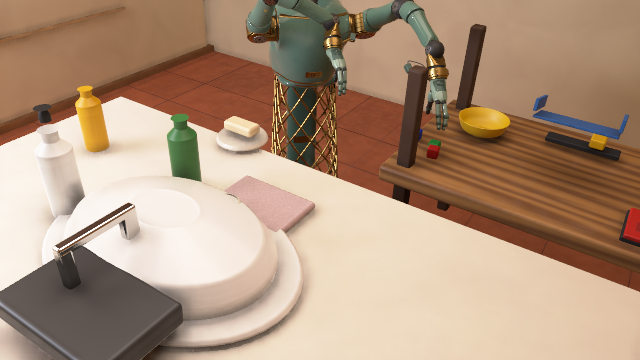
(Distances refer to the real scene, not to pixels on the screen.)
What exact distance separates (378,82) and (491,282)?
296.6cm

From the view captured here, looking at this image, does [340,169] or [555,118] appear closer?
[555,118]

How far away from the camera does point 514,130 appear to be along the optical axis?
5.896 feet

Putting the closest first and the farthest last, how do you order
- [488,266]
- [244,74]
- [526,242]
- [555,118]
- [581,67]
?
1. [488,266]
2. [555,118]
3. [526,242]
4. [581,67]
5. [244,74]

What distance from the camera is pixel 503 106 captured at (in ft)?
11.393

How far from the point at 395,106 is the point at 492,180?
7.845 ft

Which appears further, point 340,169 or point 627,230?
point 340,169

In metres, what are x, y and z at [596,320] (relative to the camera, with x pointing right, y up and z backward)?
(0.530, -0.269, -1.021)

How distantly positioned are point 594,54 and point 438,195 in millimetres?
2109

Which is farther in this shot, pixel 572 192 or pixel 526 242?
pixel 526 242

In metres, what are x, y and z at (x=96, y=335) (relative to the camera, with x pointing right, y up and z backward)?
(-0.352, -0.245, -0.839)

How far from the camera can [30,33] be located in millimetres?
3283

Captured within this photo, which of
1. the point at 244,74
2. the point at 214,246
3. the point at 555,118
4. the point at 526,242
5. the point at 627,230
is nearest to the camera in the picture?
the point at 214,246

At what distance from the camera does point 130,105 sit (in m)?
1.735

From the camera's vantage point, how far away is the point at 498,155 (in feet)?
5.418

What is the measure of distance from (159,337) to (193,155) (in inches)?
19.84

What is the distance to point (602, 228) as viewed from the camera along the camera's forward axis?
1356mm

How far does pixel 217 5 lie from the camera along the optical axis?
4.442 m

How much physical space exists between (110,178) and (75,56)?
2.649 m

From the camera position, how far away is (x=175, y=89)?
3.981 meters

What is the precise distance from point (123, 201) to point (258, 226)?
11.07 inches

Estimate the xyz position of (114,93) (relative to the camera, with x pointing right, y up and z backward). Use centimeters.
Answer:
(-150.0, 63.2, -388.6)

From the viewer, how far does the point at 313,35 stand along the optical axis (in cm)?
178.0
